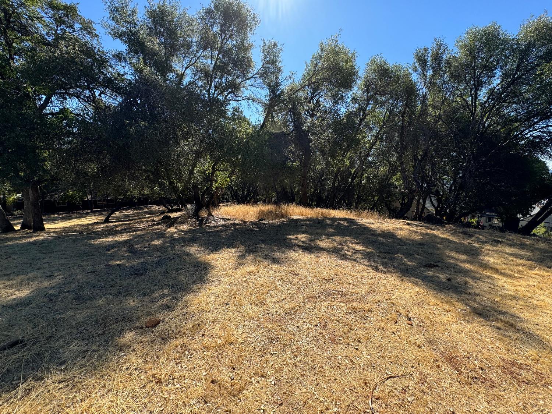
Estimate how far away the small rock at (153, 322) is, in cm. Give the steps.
Opposite edges: (145, 323), (160, 322)
True size ~ 15.9 cm
Size in the image = sqrt((160 - 145)**2 + (323 - 322)**2) = 15 px
Focal length ~ 220 px
Distance = focal length * true size / size in the image = 220 * 15.9 / 15 = 233.2 cm
